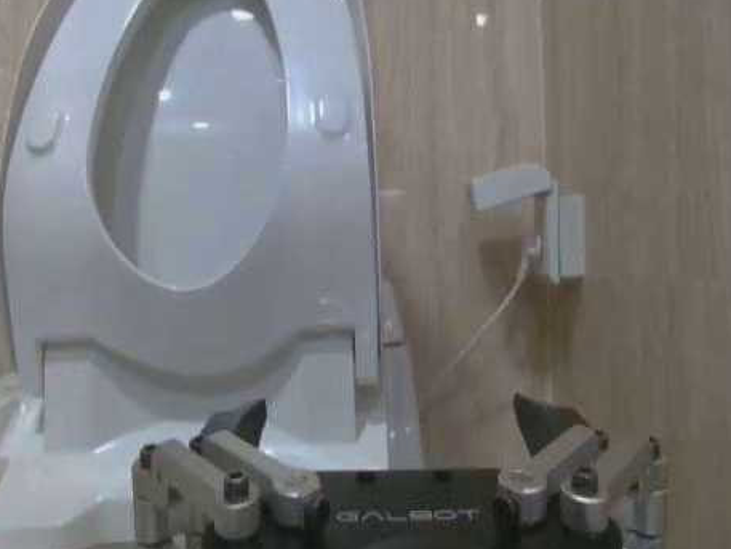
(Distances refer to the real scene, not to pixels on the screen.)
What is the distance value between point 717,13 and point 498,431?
0.491 m

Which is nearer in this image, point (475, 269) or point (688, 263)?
point (688, 263)

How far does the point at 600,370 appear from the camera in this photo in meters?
0.664

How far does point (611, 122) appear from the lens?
61.0cm

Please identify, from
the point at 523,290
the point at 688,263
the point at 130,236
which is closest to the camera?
the point at 688,263

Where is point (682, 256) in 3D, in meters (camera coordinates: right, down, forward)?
(0.297, -0.013, 0.477)

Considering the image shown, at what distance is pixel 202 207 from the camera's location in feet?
1.875

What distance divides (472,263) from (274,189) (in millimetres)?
346

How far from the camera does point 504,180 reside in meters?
0.730

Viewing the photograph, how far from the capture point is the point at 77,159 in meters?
0.506

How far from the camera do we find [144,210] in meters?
0.563

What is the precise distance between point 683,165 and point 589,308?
0.815 ft

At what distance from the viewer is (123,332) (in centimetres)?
49.4

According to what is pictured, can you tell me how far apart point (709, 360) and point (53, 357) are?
613 millimetres

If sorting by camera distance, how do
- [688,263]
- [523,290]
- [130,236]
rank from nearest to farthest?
[688,263] → [130,236] → [523,290]

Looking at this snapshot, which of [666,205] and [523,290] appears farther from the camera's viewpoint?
[523,290]

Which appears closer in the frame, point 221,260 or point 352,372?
point 352,372

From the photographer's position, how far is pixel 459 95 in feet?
2.653

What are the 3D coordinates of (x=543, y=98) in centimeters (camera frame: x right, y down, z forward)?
(27.7, -20.7, 79.6)

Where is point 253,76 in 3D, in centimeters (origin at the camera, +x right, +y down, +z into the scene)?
(-13.1, -17.4, 59.7)

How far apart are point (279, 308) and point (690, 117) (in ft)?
1.305

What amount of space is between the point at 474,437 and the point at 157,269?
476 mm

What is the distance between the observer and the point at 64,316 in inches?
19.47
